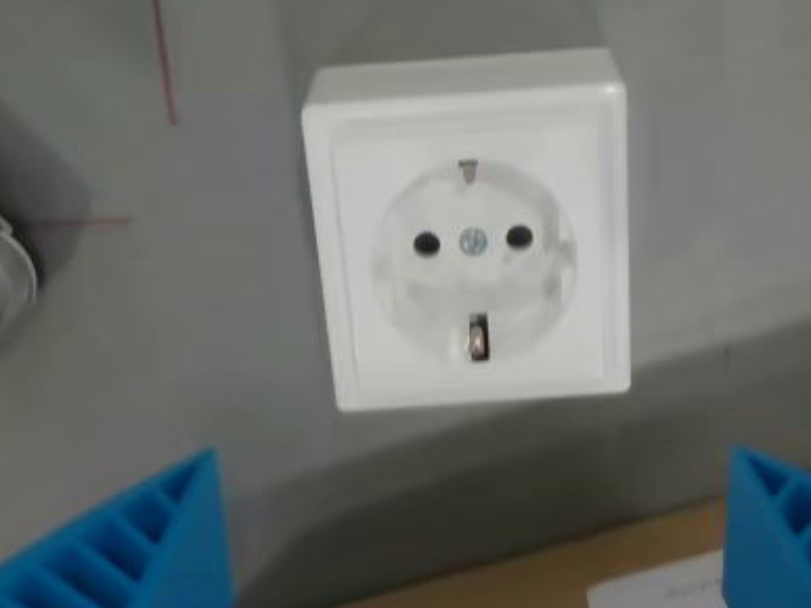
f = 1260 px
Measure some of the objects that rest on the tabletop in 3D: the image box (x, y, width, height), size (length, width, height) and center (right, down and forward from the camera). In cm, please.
1. white power socket: [304, 50, 327, 361]; [6.2, 6.0, 5.0]; [1.4, -1.7, 27.0] cm

